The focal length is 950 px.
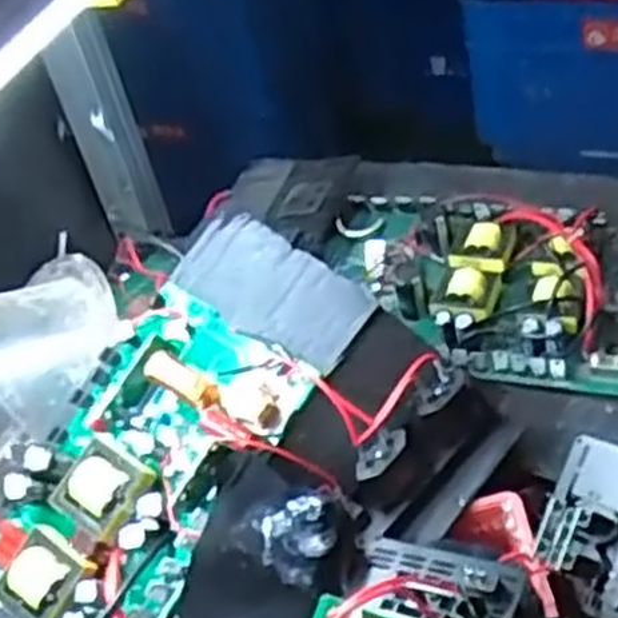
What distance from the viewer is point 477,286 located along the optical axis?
0.715m

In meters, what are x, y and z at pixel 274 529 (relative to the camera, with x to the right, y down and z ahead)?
(-0.019, 0.122, 0.532)

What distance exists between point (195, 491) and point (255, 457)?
0.039m

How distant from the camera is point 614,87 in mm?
1659

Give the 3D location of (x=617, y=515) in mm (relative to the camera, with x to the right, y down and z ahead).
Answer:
(183, 123, 552)

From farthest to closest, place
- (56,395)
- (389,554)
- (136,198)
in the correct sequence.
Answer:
(136,198) → (56,395) → (389,554)

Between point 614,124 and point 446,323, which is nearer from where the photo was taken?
point 446,323

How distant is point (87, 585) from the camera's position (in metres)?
0.552

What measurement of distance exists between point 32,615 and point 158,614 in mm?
69

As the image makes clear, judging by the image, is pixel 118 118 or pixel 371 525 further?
pixel 118 118

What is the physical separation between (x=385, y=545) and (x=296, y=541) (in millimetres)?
56

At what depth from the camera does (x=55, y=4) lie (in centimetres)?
50.7

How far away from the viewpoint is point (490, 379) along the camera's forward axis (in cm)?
67.9

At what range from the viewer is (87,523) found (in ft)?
1.854

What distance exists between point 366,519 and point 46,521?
192mm

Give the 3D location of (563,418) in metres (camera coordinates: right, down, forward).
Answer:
(0.177, 0.076, 0.649)

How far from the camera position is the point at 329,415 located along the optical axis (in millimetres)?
576

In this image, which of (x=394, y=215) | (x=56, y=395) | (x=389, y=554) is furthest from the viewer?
(x=394, y=215)

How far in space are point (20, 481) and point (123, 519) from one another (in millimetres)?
64

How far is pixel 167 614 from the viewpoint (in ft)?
1.830

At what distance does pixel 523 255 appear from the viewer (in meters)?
0.739

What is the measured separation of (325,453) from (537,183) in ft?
1.224

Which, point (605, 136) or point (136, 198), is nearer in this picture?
point (136, 198)
